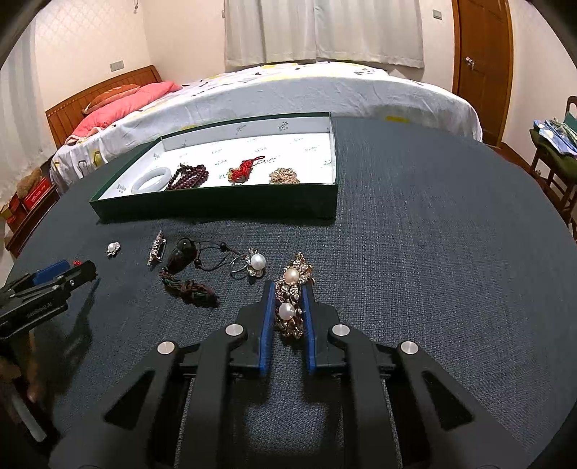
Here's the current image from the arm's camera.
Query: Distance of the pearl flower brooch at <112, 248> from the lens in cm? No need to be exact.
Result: About 19cm.
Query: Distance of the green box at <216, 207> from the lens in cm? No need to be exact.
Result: About 19cm.
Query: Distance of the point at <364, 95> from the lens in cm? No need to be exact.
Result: About 44cm.
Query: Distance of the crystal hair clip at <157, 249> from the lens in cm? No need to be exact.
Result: About 18cm.
